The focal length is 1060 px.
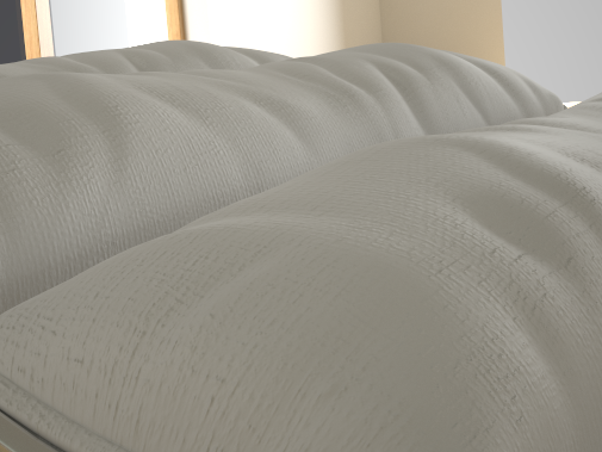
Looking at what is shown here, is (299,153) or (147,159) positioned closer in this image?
(147,159)

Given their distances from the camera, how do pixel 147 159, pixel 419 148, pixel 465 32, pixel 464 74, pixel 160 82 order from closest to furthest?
1. pixel 419 148
2. pixel 147 159
3. pixel 160 82
4. pixel 464 74
5. pixel 465 32

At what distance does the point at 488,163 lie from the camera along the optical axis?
0.92ft

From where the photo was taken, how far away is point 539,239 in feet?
0.81

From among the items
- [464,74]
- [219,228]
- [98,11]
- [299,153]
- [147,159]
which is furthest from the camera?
[98,11]

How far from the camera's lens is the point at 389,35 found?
6413mm

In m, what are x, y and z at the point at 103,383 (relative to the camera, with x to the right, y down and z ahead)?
(-0.04, 0.03, 0.20)

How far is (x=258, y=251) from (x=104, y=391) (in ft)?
0.14

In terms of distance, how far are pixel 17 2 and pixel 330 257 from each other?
365cm

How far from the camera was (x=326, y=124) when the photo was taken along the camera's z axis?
1.50ft

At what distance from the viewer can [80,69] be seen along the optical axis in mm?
578

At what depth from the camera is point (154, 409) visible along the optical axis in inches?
7.8

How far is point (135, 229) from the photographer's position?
1.11ft

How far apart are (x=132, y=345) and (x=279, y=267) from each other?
33 millimetres

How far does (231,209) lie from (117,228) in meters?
0.09

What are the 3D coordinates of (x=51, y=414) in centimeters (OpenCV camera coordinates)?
(-5, 4, 21)

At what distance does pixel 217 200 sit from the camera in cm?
38

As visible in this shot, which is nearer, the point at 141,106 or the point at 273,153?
the point at 141,106

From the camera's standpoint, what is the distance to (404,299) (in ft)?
0.67

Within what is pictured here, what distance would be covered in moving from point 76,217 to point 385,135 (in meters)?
0.21

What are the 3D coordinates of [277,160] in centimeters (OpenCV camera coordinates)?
(-1, -3, 41)

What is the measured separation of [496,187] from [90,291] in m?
0.10

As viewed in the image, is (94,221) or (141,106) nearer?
(94,221)
